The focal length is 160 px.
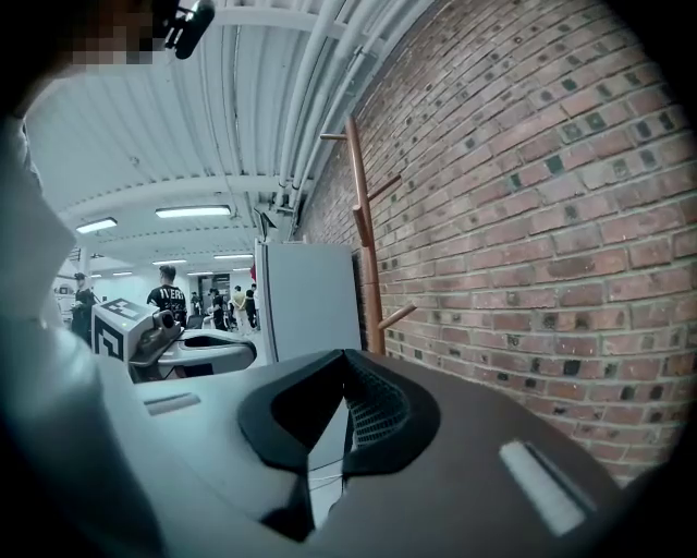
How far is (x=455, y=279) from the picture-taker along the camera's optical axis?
47.4 cm

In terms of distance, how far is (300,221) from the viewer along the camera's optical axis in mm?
2953

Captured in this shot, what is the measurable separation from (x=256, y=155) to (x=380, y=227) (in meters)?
1.909

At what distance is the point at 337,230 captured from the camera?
4.387 feet

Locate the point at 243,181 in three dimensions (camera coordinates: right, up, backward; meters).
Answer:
(-1.443, 1.285, -1.843)

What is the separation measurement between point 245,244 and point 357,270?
13.384 feet

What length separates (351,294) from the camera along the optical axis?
95.9 centimetres

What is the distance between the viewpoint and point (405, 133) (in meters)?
0.565

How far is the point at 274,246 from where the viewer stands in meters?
0.795

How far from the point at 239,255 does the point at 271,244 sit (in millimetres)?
4031

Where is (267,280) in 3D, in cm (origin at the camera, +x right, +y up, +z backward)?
(-40.5, -2.6, -76.7)

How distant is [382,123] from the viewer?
2.226 ft

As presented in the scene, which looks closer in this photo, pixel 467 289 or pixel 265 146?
pixel 467 289

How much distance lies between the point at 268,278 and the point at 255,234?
11.886 feet

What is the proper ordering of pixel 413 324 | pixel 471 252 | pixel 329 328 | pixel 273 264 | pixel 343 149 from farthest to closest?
pixel 343 149 → pixel 329 328 → pixel 273 264 → pixel 413 324 → pixel 471 252

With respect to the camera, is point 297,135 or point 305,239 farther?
point 305,239

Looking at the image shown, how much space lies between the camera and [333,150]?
4.271 ft

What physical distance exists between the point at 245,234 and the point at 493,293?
4.480 metres

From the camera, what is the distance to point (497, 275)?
355 millimetres

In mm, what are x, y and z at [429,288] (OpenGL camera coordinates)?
(300, -48, -575)

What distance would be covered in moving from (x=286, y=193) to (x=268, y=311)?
1.777m

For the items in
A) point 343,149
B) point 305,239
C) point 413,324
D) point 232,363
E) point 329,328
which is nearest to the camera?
point 232,363

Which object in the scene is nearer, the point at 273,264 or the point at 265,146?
the point at 273,264
